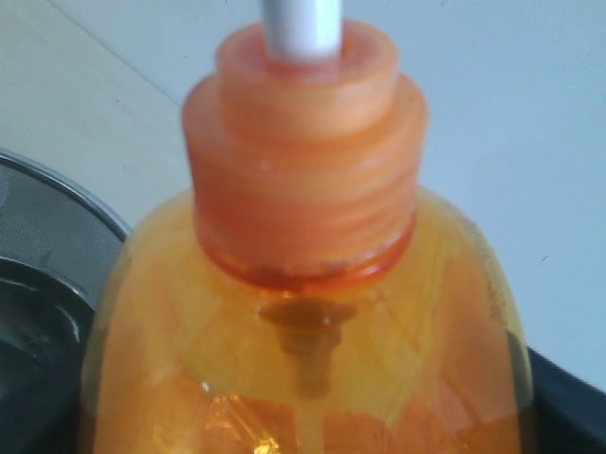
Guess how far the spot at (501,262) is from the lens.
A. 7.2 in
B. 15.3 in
B.
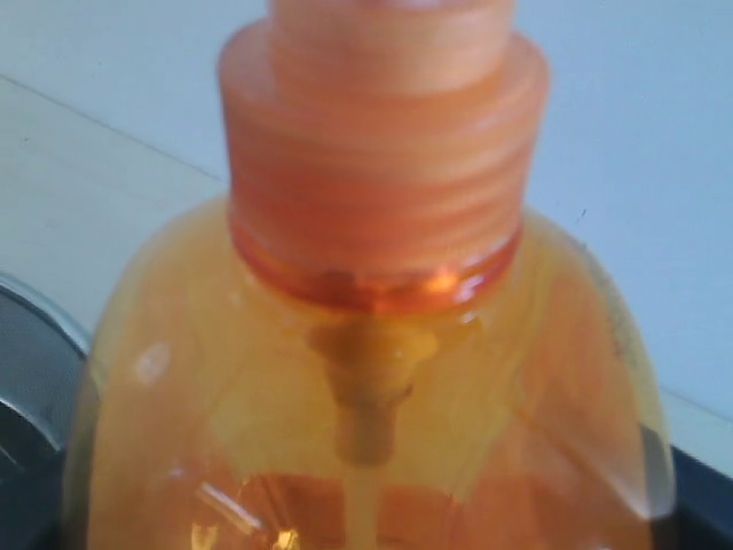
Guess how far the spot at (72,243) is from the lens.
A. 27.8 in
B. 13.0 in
B.
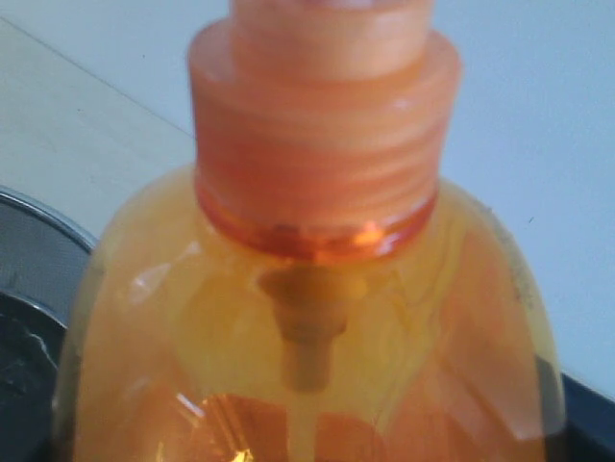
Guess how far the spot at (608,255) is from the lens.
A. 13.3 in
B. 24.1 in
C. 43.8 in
A.
